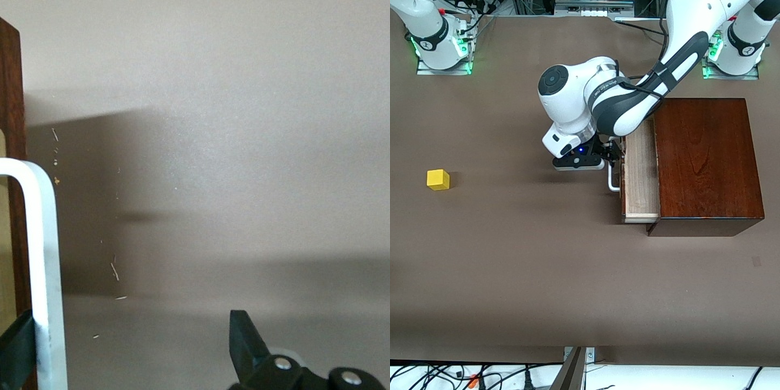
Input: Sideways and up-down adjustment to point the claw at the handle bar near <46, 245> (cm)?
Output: 3.7 left and 4.5 up
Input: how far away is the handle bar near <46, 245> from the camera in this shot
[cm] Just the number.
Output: 13.2
